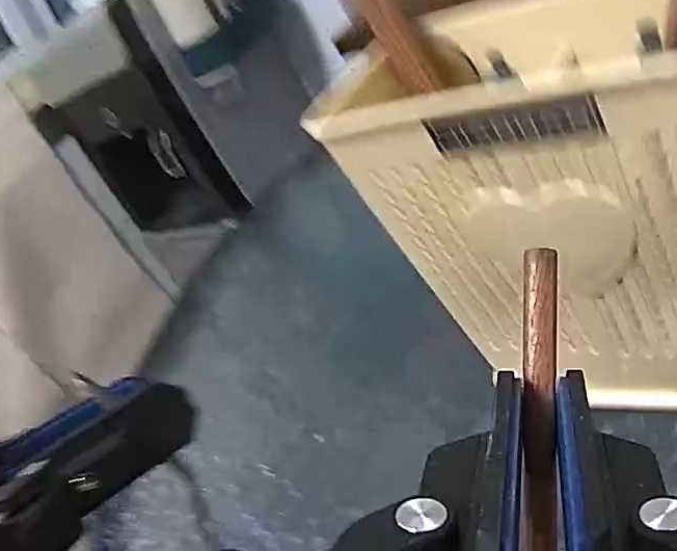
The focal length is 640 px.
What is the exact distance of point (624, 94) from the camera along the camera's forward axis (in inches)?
5.42

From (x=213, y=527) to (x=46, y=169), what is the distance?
3.139ft

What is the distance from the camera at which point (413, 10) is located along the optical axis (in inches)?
33.79

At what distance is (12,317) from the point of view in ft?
3.45

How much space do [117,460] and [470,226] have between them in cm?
13.0

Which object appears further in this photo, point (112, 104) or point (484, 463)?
point (112, 104)

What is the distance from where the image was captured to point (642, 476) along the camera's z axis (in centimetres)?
8.4

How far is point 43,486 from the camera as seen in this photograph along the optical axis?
131mm

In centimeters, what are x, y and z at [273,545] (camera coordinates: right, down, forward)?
(-4.0, 13.4, 30.3)

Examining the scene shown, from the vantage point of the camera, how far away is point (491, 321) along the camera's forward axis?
9.66 inches

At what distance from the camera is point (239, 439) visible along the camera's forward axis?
0.38 m

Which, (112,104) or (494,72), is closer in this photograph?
(494,72)

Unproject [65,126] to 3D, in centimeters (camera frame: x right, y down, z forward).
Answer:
(-52.4, -25.4, 109.5)

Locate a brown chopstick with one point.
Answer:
[541, 344]

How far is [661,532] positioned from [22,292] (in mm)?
1177

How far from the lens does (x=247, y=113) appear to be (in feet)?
3.40

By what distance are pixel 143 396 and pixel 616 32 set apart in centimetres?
18.7
